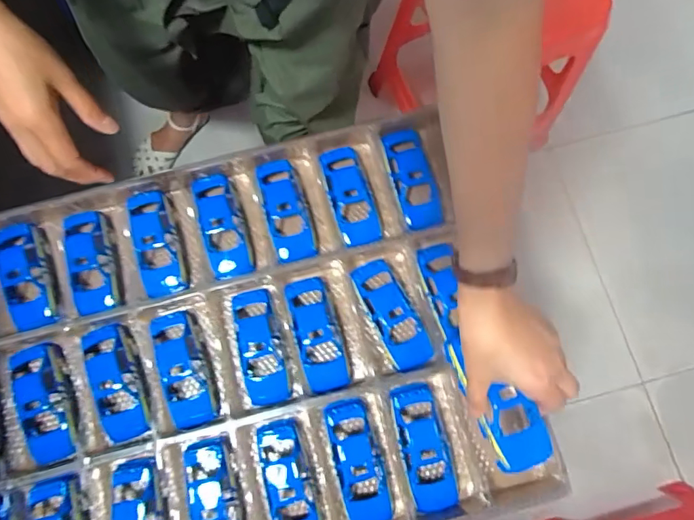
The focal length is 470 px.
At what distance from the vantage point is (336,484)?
20.51 inches

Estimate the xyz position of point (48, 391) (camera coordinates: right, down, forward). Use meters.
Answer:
(-0.341, 0.150, 0.524)

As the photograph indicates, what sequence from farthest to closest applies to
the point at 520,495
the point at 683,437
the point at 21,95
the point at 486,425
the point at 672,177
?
the point at 672,177, the point at 683,437, the point at 520,495, the point at 486,425, the point at 21,95

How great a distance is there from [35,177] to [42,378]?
0.405 meters

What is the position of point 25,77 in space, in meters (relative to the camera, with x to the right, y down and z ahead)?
(-0.238, -0.135, 0.339)

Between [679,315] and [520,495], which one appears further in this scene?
[679,315]

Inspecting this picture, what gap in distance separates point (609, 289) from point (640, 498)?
45.7 cm

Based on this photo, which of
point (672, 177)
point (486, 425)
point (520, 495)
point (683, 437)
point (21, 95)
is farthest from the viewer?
point (672, 177)

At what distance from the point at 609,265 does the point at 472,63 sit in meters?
1.042

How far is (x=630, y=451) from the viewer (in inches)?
42.16

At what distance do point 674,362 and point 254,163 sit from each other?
1.073 m

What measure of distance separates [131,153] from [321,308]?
33.41 inches

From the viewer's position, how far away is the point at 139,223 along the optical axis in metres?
0.569

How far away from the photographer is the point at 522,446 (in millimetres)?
431

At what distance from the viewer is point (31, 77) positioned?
342 millimetres

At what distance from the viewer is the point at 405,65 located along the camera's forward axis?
1055 mm

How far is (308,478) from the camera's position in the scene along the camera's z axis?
520mm

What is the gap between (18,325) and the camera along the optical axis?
535mm

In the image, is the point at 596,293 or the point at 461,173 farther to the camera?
the point at 596,293

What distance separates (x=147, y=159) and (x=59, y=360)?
2.435 feet

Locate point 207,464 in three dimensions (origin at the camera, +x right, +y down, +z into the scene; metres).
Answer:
(-0.162, 0.237, 0.541)

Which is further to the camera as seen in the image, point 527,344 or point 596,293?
point 596,293

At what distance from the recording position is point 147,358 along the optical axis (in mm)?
540
